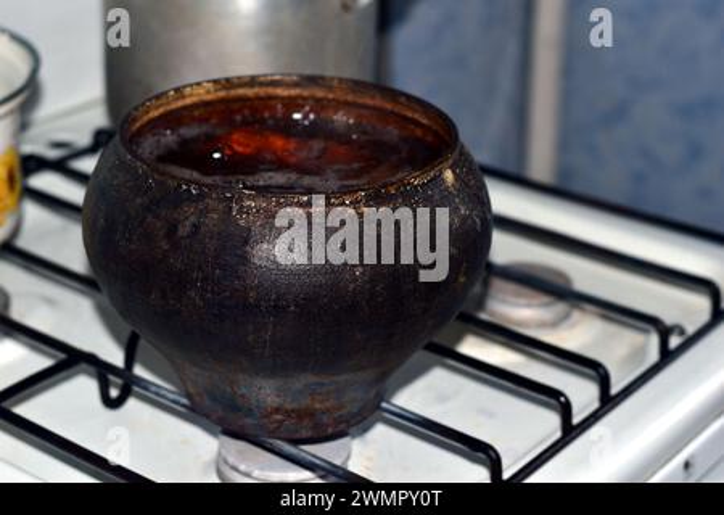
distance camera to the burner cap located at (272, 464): 123 centimetres.
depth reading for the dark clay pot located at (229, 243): 113 centimetres.
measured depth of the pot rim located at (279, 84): 127 centimetres.
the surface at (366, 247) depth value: 113 centimetres.
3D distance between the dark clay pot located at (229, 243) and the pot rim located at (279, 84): 17 centimetres.
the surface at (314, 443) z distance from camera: 125 centimetres.
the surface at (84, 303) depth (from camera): 140 centimetres.
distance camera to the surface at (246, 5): 138 centimetres.
